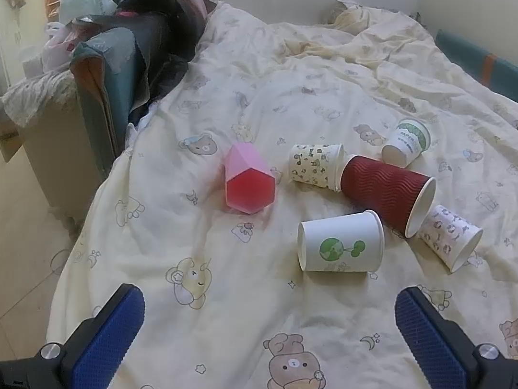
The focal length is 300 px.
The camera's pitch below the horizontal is 41 degrees.
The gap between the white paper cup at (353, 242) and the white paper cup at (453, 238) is 0.089 metres.
